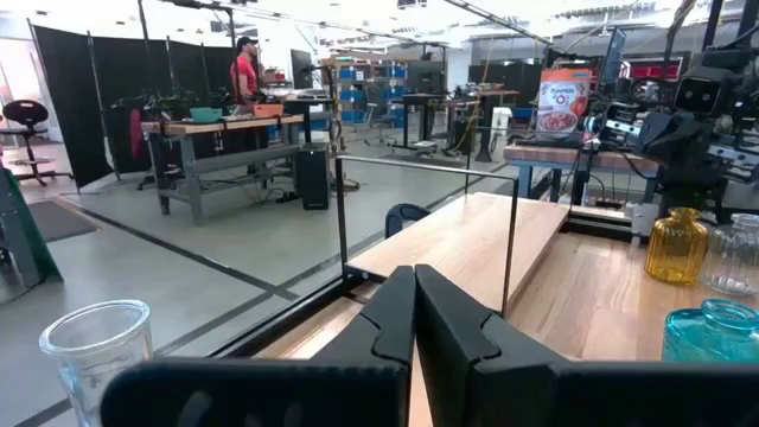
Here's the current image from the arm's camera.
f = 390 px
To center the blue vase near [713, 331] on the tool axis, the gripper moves 23.7 centimetres to the right and 12.2 centimetres down.
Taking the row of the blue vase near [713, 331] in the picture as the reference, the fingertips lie above it.
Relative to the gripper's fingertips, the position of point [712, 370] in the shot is lower.
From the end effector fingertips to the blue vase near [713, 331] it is 30.2 centimetres.
